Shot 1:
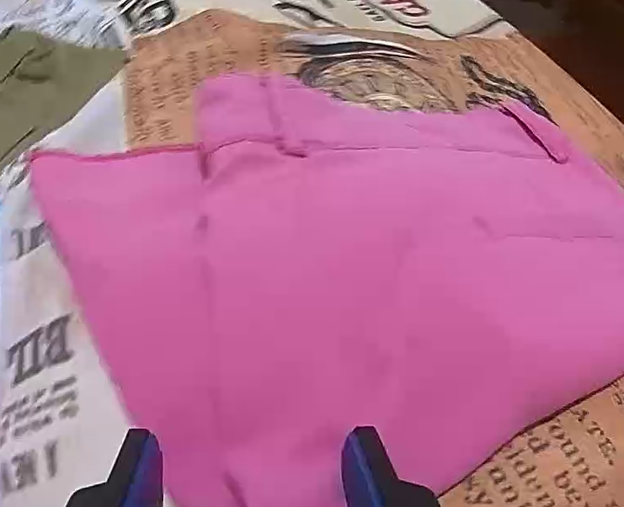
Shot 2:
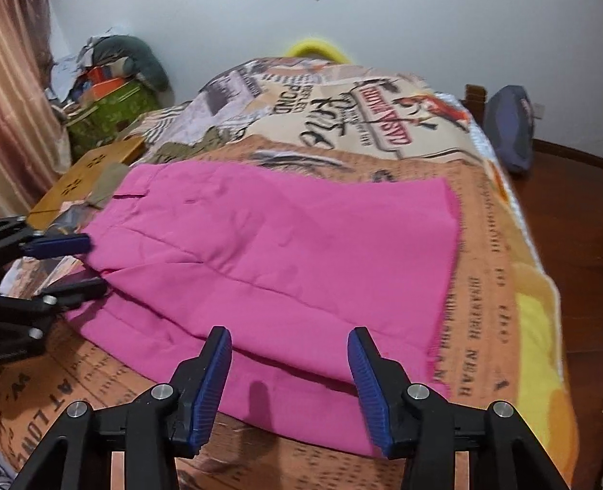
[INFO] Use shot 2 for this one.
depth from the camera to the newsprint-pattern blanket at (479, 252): 25.4 cm.
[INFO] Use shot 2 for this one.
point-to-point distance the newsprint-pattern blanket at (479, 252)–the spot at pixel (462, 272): 4.0 cm.
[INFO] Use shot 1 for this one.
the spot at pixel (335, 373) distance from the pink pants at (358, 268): 3.6 cm.
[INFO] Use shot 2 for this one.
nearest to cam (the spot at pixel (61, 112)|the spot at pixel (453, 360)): The spot at pixel (453, 360).
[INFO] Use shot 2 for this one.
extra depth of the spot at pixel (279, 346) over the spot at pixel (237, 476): 5.0 cm.
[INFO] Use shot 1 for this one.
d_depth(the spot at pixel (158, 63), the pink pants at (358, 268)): 11.3 cm.
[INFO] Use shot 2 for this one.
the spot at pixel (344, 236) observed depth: 25.5 cm.
